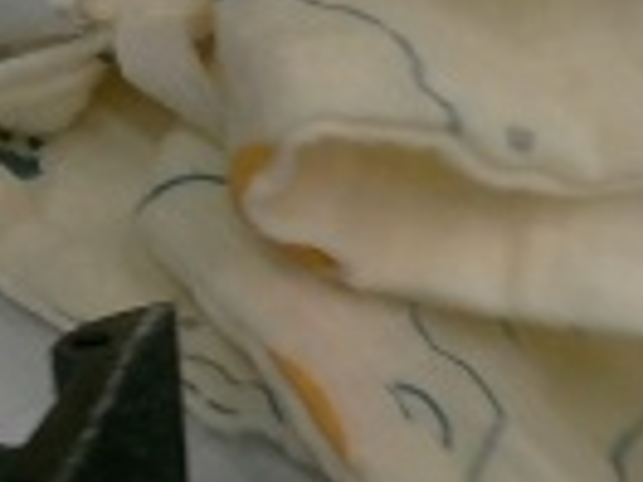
Depth check: which is nearer the camera, the spot at pixel (635, 328) or the spot at pixel (36, 231)?

The spot at pixel (635, 328)

Depth reading at the spot at pixel (543, 377)?

138 mm

In this picture, how far from the camera is the spot at pixel (591, 2)?

137 mm

